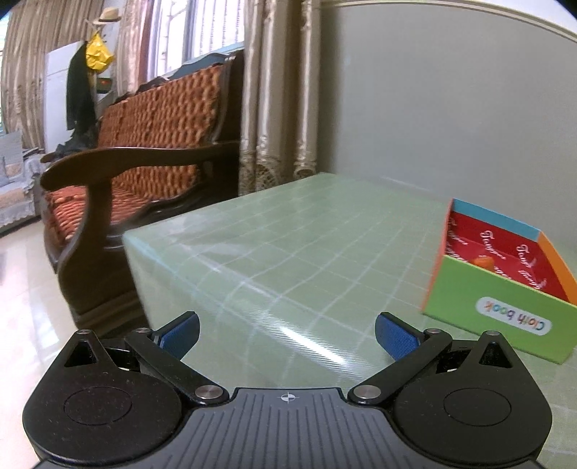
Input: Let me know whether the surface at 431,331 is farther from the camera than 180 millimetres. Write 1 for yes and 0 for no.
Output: 0
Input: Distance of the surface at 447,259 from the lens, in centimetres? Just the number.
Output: 17.5
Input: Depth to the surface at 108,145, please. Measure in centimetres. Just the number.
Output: 133.3
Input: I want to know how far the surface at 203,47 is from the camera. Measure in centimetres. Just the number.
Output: 115.2
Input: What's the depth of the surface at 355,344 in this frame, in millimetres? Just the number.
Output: 170
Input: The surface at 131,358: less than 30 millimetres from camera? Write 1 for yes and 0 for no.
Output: 0
